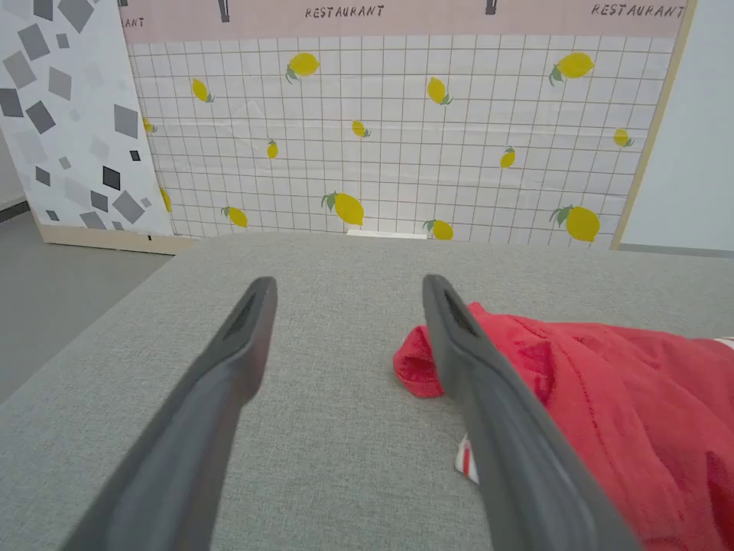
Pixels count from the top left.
Operator: Need the camera-distance difference: pixel 150,208 minus the lemon-print panel near 383,138. (in cm) No need to be exact. Just the number.
Robot: 19
Operator: Which is farther out, pixel 278,210 or pixel 82,238?
Robot: pixel 82,238
Operator: camera to pixel 686,242 distance pls
(in cm) No need to be exact. Just the number.
Robot: 114
